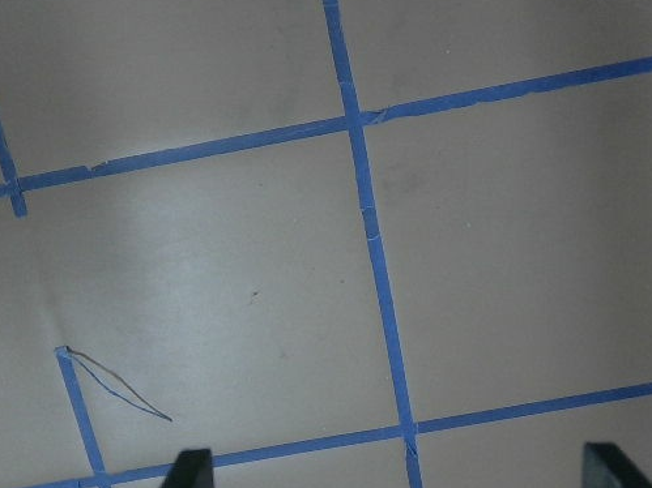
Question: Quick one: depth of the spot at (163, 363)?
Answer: approx. 467 mm

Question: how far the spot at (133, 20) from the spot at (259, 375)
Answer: approx. 269 mm

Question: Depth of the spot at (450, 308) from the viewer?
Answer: approx. 448 mm

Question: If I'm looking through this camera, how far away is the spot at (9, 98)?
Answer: approx. 425 mm

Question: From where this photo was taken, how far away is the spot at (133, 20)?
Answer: approx. 410 mm

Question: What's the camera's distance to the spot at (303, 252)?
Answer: approx. 442 mm

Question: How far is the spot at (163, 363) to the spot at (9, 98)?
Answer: approx. 218 mm

